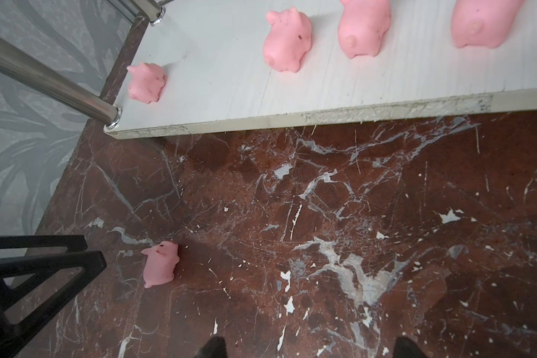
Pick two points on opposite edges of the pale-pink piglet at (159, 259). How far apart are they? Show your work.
Actual span: about 4.1 cm
Opposite edges: (158, 244), (163, 283)
Span in pixels = sqrt((163 - 158)^2 + (283 - 244)^2) = 39 px
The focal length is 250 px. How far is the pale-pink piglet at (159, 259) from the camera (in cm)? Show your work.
Depth = focal length * actual span / span in pixels = 250 * 4.1 / 39 = 26.3 cm
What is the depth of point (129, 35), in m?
0.595
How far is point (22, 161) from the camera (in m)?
0.531
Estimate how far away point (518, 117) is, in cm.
18.2
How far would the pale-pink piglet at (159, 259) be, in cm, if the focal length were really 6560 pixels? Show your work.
Depth = focal length * actual span / span in pixels = 6560 * 4.1 / 39 = 689.6 cm
